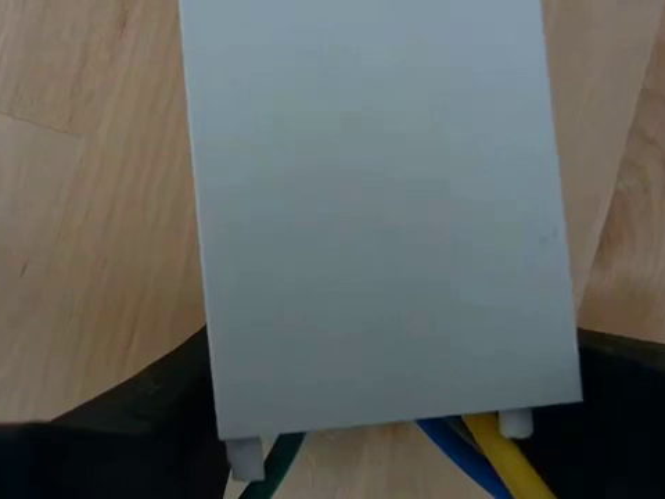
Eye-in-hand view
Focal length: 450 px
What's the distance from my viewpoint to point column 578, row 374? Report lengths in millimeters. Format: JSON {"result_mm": 72}
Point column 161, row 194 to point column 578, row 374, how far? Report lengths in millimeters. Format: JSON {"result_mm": 94}
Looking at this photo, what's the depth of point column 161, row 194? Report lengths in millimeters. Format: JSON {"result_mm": 108}
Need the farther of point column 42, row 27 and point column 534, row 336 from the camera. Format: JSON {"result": "point column 42, row 27"}
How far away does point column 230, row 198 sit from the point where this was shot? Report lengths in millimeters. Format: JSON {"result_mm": 69}
